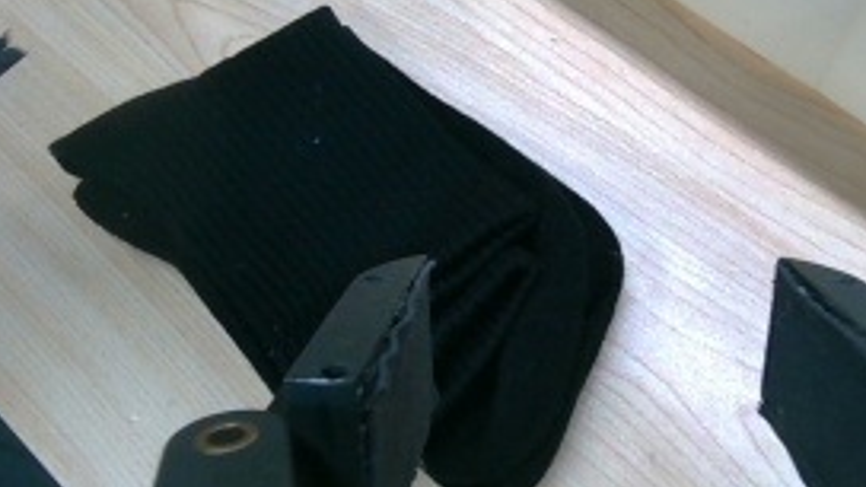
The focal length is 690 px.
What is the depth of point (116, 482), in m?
0.19
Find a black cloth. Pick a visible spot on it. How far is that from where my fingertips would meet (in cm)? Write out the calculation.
Where the fingertips would meet: at (594, 304), depth ≈ 11.2 cm
Black cloth: at (291, 170), depth ≈ 19.6 cm
Forward = object depth - fingertip depth = 19.6 - 11.2 = 8.4 cm
Right of the fingertips ≈ -7.9 cm
Down from the fingertips ≈ -3.3 cm
Total distance = √(forward² + right² + down²) = √(8.4² + (-7.9)² + (-3.3)²) = 12.0 cm
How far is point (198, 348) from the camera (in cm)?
19.8
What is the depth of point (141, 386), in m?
0.20
